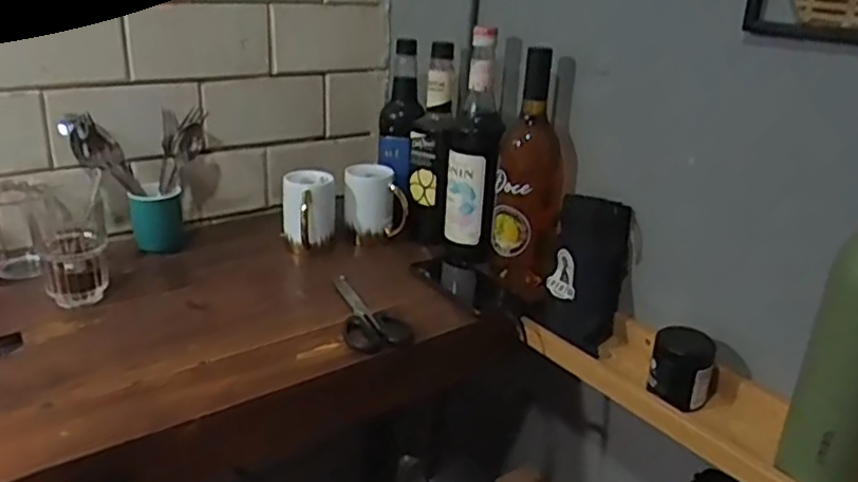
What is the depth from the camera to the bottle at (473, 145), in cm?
90.8
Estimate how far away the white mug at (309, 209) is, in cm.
91.0
